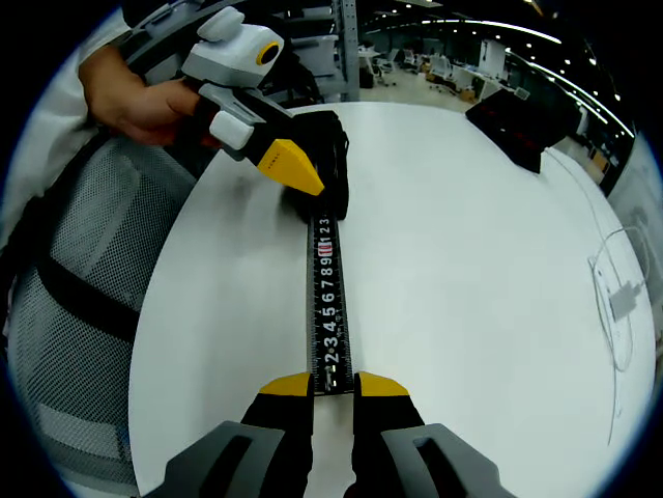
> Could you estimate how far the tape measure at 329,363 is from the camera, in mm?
111
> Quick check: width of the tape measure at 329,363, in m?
0.021
